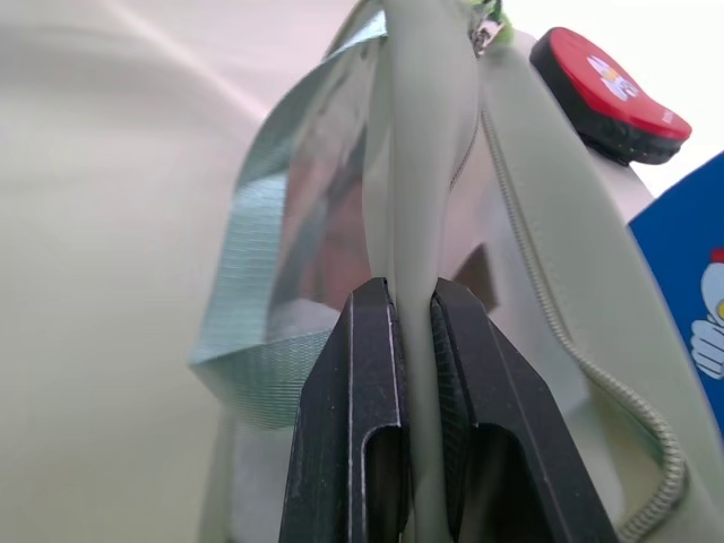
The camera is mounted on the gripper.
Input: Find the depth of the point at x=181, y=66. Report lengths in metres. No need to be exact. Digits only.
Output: 0.34
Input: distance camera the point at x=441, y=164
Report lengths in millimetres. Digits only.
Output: 93
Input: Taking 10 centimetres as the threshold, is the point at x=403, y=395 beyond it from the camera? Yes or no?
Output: No
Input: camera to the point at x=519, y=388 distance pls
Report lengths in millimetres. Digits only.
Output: 61
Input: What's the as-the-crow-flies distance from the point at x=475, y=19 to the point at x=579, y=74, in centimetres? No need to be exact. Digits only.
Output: 52
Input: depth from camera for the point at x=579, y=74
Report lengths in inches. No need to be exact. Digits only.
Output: 22
